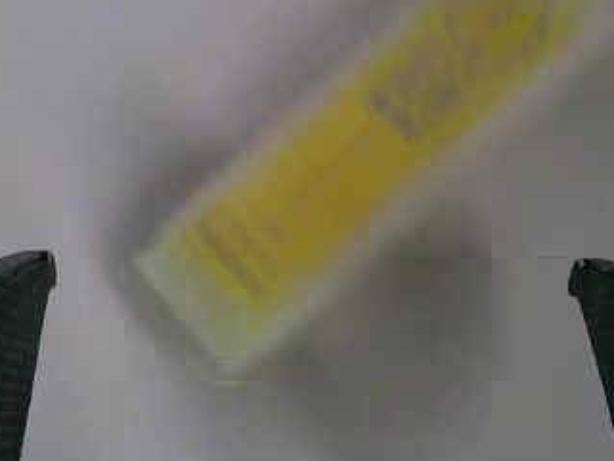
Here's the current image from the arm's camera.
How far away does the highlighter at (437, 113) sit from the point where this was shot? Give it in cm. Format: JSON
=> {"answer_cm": 11.2}
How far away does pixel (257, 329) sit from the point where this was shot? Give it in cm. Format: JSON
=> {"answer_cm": 10.9}
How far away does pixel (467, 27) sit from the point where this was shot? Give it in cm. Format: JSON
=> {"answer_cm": 11.4}
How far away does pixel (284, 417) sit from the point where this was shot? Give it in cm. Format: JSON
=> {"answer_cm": 11.6}
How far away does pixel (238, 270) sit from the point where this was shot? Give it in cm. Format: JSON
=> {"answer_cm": 11.1}
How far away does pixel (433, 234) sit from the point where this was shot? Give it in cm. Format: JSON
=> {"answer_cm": 12.2}
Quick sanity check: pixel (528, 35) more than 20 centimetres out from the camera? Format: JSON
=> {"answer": false}
